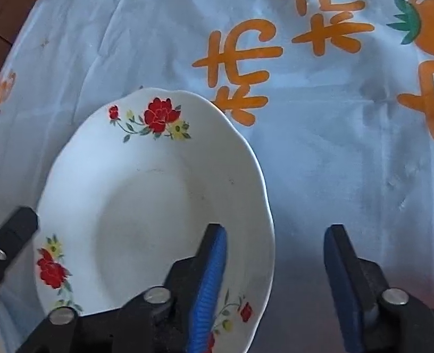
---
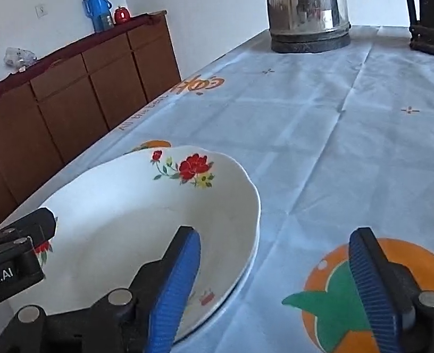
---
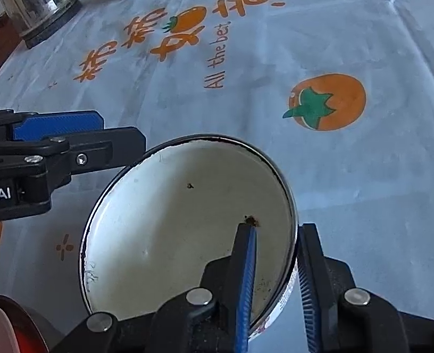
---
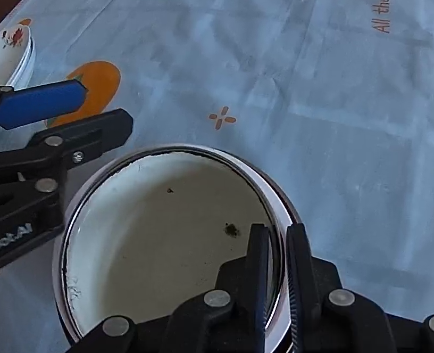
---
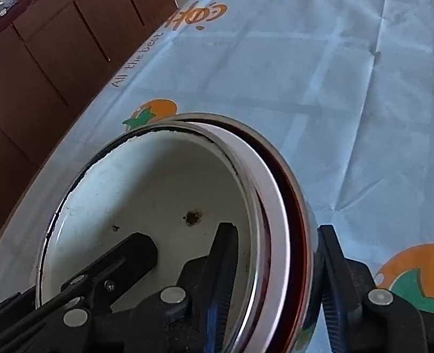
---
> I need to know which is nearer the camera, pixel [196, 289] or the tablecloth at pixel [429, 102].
pixel [196, 289]
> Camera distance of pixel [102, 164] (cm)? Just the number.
14.3
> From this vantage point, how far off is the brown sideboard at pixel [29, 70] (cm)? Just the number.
153.2
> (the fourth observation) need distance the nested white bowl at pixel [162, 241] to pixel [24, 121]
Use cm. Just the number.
9.7
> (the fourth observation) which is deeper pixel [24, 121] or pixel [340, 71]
pixel [340, 71]
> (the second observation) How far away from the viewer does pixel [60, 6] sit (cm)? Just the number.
198.3
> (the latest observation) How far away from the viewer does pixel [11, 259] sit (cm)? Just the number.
26.3
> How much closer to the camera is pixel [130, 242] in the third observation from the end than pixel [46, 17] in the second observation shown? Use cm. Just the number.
176.4
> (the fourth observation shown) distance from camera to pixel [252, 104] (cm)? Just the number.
24.3
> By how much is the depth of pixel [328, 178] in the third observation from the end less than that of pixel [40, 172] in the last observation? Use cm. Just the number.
14.6
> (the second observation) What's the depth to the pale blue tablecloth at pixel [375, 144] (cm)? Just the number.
27.2
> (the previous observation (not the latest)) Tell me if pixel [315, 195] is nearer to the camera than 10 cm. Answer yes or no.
No.
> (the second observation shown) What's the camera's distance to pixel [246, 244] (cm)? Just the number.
16.1
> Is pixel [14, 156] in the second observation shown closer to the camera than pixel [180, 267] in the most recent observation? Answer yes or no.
No.
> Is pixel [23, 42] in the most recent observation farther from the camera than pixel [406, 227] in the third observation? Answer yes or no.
Yes.
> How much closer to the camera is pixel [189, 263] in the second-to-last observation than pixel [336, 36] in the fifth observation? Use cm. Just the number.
13.9
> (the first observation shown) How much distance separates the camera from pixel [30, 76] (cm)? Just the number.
35.7
